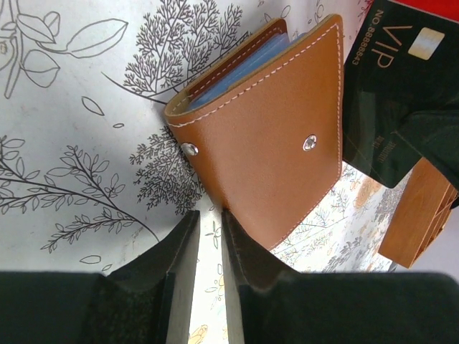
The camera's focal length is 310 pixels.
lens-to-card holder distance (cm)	12.7
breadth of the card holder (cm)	7.9
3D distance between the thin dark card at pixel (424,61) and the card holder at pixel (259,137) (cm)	7.6
